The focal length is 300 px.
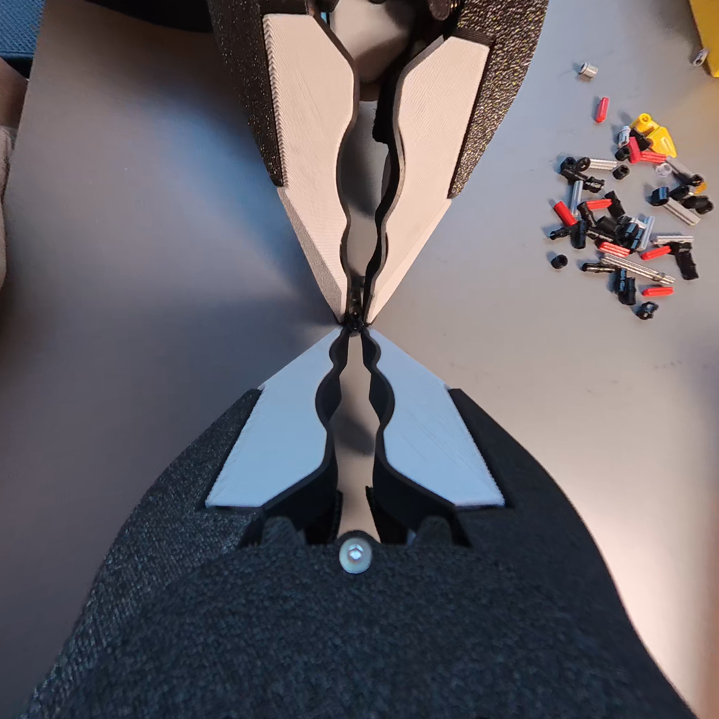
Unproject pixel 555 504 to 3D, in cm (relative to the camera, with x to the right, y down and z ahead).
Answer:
(4.1, 3.1, 6.4)

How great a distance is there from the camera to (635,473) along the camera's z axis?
0.162 meters

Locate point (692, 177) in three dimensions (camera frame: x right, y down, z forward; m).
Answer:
(0.204, -0.111, 0.185)

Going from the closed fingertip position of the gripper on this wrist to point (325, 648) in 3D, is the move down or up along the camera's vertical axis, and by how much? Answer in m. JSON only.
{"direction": "down", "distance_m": 0.054}

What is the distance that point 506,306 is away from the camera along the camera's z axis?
171 millimetres

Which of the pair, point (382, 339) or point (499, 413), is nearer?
point (382, 339)

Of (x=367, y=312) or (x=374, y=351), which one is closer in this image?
(x=374, y=351)

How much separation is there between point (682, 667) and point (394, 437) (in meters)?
0.212

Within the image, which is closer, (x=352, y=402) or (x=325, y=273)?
(x=325, y=273)

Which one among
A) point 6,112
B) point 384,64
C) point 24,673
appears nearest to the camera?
point 384,64

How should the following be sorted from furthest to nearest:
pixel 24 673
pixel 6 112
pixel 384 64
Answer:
pixel 6 112
pixel 24 673
pixel 384 64

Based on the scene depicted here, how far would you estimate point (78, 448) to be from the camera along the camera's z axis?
0.469 feet

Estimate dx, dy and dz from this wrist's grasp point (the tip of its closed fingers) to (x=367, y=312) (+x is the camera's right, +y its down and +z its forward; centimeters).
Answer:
(0.4, -0.8, -0.8)

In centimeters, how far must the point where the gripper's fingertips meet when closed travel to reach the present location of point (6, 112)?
23.9

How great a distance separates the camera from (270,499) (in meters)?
0.064

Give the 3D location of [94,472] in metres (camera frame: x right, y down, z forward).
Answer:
(-0.125, 0.053, 0.142)

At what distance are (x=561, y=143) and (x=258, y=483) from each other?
254 millimetres

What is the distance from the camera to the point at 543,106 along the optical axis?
0.193m

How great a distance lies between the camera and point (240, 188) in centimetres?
16.9

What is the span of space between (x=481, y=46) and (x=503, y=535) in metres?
0.130

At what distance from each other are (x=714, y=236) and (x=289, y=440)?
283 millimetres

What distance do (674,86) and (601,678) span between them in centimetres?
33.3

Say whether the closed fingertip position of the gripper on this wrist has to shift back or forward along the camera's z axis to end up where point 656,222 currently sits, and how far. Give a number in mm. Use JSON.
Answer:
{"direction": "forward", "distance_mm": 34}

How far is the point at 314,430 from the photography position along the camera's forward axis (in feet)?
0.264

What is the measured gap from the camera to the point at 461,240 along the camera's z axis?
0.175 m

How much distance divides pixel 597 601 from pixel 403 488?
0.036m

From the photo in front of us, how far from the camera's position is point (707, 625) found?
15.3cm
